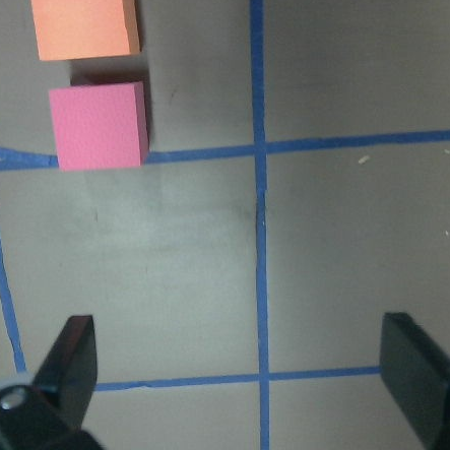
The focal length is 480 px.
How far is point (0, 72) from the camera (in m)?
0.380
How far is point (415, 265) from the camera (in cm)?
44.4
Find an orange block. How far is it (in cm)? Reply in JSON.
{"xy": [81, 0], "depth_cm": 31.4}
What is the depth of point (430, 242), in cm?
43.7
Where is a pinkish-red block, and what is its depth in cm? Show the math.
Pixel: (100, 120)
Endpoints: (96, 85), (101, 168)
Apparent span = sqrt((101 - 96)**2 + (168 - 85)**2) = 83 px
True span ~ 5.8 cm
Depth = focal length * true span / apparent span = 480 * 5.8 / 83 = 33.5 cm
